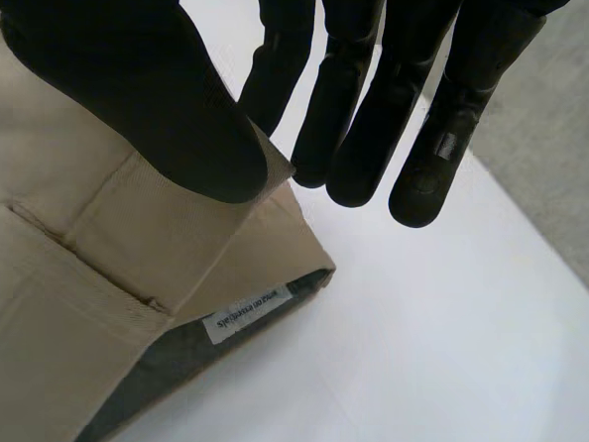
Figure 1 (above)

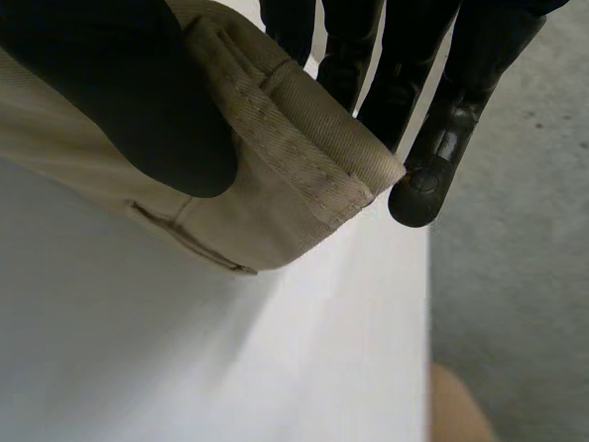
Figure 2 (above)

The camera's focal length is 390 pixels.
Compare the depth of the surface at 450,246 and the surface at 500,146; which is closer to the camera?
surface at 500,146

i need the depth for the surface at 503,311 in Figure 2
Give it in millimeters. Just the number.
778

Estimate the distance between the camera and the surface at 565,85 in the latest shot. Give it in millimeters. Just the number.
576

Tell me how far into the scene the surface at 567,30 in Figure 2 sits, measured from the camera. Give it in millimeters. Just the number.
545

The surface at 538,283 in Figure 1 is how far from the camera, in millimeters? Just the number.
546

